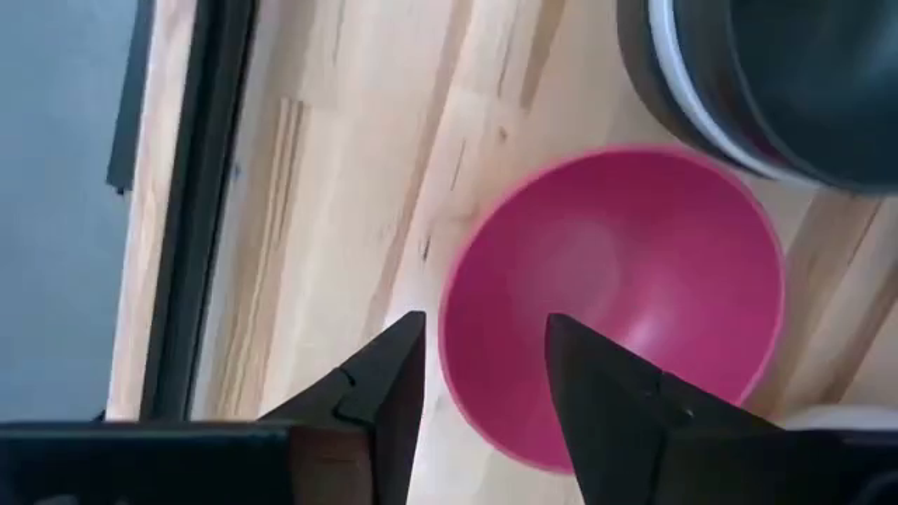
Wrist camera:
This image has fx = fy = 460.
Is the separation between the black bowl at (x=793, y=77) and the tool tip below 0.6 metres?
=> yes
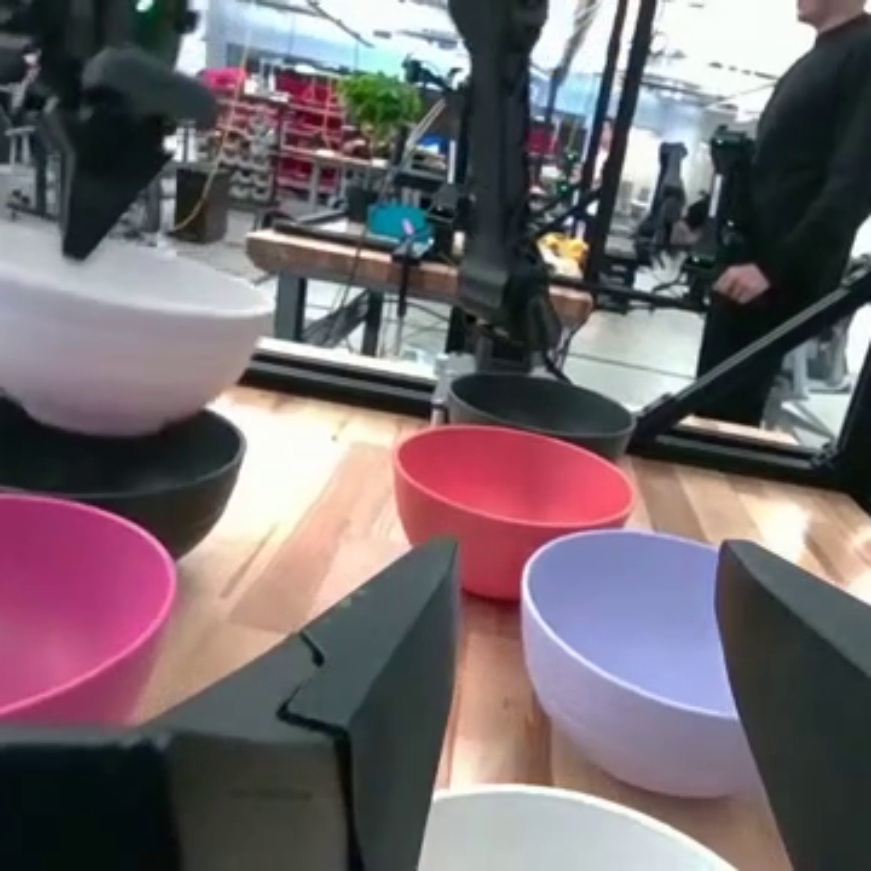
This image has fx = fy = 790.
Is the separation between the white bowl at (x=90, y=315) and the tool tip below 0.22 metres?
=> no
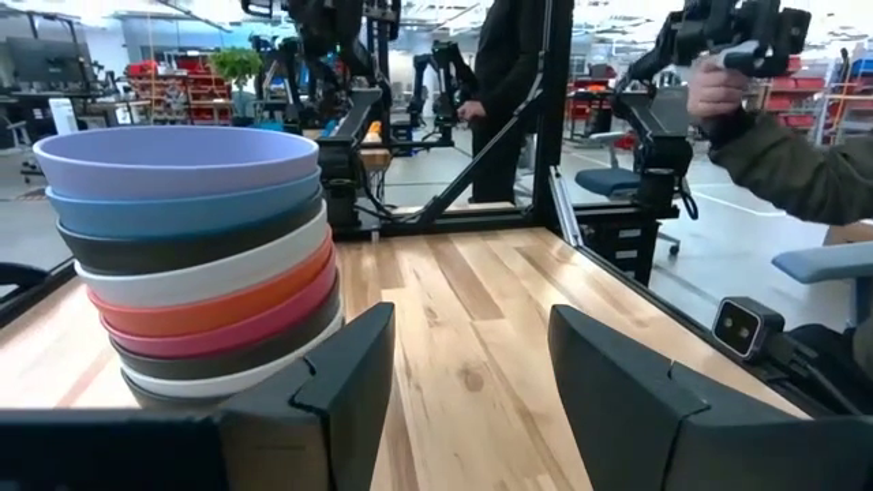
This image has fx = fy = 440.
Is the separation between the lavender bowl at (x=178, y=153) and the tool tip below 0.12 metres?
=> no
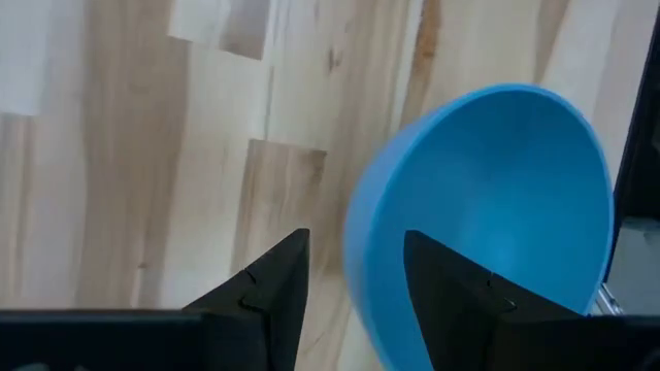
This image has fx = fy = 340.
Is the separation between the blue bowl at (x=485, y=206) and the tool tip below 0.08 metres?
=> no
